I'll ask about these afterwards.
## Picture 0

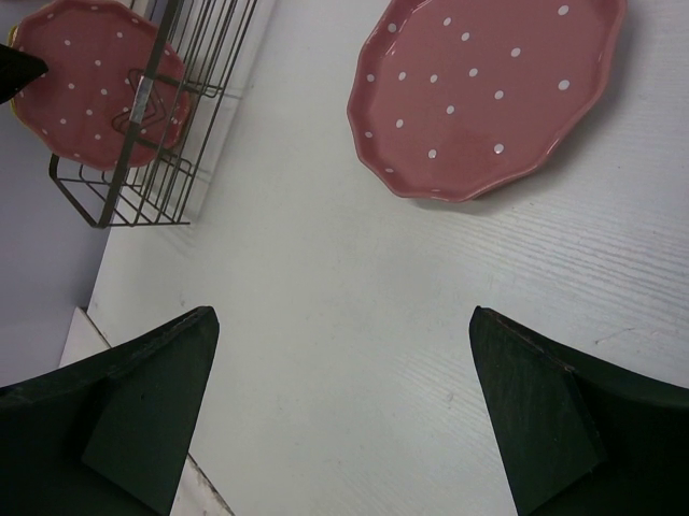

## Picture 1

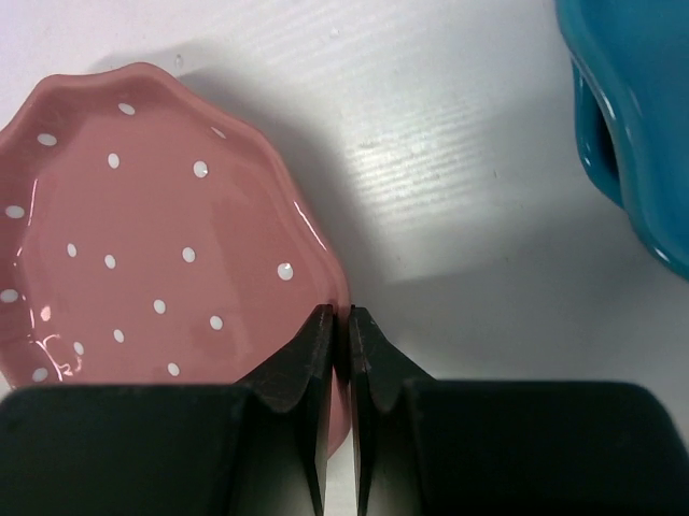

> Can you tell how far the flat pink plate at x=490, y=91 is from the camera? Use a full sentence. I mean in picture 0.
The distance between the lens and the flat pink plate at x=490, y=91 is 0.29 m.
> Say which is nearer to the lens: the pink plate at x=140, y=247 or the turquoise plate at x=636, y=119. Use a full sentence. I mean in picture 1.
Of the pink plate at x=140, y=247 and the turquoise plate at x=636, y=119, the shallower in depth is the turquoise plate.
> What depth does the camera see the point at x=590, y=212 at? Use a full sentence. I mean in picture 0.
From where the picture was taken, the point at x=590, y=212 is about 0.24 m away.
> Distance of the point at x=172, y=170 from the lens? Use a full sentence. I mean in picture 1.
The camera sees the point at x=172, y=170 at a depth of 0.16 m.
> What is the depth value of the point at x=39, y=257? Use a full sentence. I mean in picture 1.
The depth of the point at x=39, y=257 is 0.20 m.
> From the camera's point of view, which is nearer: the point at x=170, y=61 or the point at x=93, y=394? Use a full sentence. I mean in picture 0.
Measured from the camera, the closer of the point at x=170, y=61 and the point at x=93, y=394 is the point at x=93, y=394.
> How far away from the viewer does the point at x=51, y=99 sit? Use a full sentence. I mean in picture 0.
The distance from the camera to the point at x=51, y=99 comes out to 0.48 m.
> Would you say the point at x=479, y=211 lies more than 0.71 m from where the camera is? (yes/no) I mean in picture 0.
no
